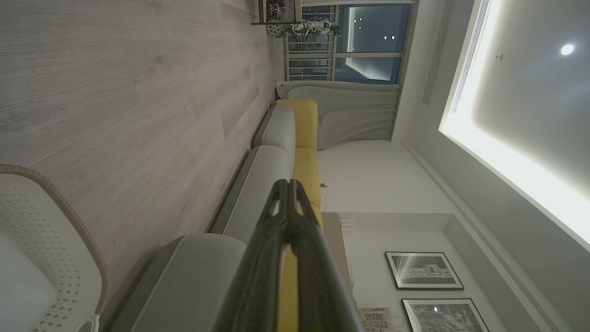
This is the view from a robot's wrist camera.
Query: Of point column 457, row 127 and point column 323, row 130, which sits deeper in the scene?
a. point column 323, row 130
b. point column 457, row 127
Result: a.
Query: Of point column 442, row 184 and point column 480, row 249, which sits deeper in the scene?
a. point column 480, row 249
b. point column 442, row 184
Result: b.
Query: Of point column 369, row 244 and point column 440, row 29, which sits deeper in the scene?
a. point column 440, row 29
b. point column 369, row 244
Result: a.
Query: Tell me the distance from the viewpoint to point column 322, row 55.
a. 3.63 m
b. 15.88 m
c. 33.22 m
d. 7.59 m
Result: a.
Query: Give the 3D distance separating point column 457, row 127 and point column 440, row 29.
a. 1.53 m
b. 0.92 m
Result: a.
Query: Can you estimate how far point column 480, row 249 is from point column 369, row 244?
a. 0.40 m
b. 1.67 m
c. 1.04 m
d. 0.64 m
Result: c.
